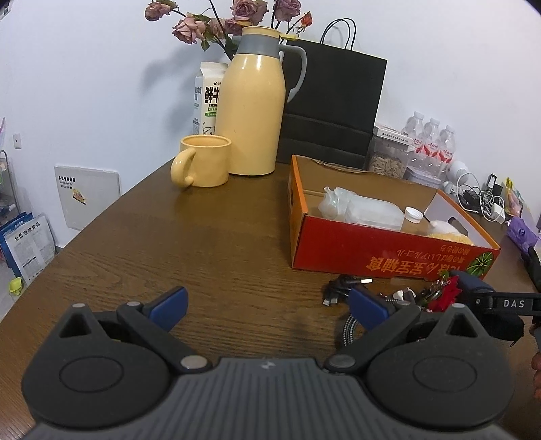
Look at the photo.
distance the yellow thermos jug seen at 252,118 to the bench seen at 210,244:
27 cm
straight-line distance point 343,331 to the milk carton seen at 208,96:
53 cm
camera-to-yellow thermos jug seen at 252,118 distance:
45 cm
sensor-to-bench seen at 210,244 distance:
30 cm
